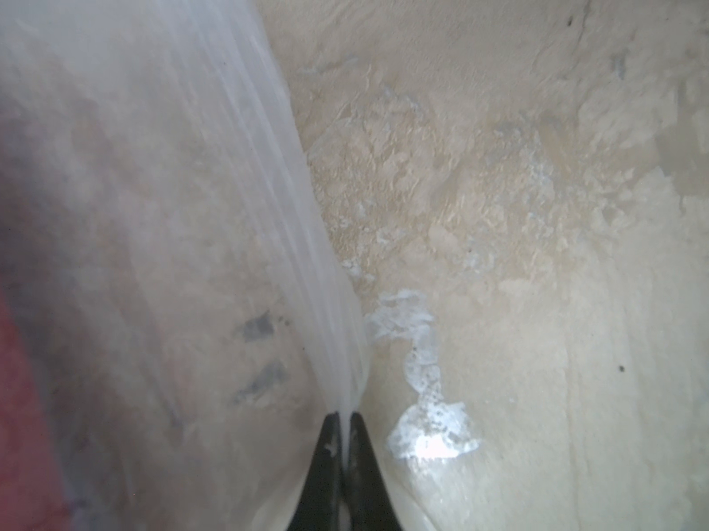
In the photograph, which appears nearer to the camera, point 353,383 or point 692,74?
point 353,383

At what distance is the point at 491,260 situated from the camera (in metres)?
0.113

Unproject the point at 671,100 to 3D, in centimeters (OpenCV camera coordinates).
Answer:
(13.0, -6.3, 12.5)

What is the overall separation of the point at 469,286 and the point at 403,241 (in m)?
0.029

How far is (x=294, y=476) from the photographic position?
10.2cm

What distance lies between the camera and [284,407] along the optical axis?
0.103 metres

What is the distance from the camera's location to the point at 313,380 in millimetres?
104

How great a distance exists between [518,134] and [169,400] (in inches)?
6.20

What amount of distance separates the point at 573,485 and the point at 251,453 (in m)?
0.113

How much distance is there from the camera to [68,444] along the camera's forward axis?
9.7 cm

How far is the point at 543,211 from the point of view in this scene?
116 millimetres

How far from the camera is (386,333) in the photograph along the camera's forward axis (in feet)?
0.356

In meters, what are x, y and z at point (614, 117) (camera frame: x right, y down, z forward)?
(0.105, -0.056, 0.122)

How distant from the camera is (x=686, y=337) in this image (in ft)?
0.382

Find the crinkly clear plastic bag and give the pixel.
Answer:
(162,208)

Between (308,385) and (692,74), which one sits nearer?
(308,385)

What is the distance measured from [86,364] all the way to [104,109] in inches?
3.36
